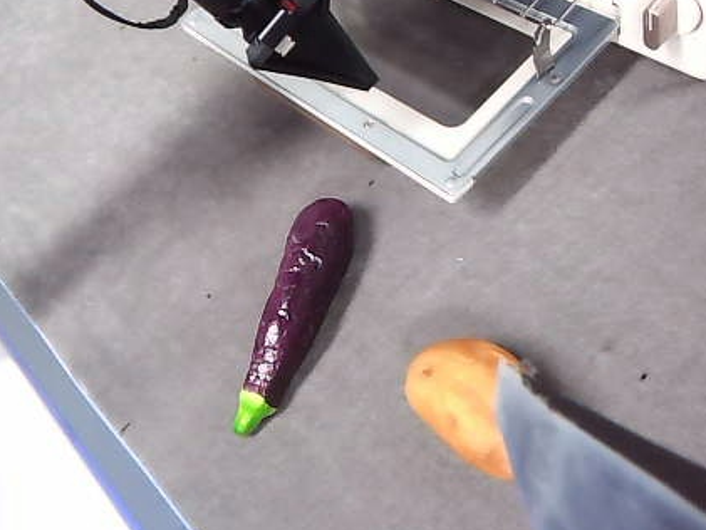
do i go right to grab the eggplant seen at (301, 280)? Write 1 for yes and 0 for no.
1

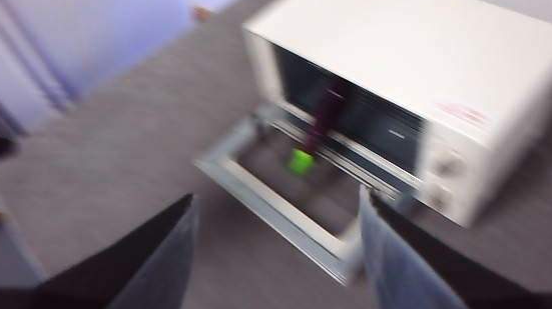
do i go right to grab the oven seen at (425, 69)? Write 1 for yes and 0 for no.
1

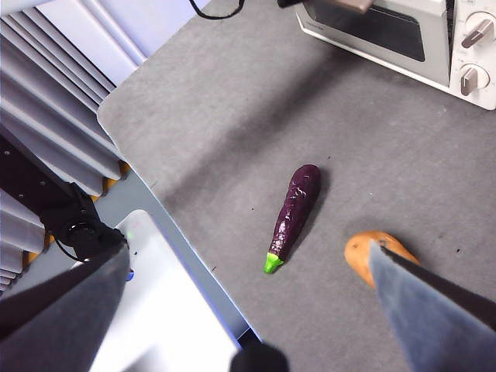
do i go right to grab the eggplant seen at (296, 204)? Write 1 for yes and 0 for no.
1

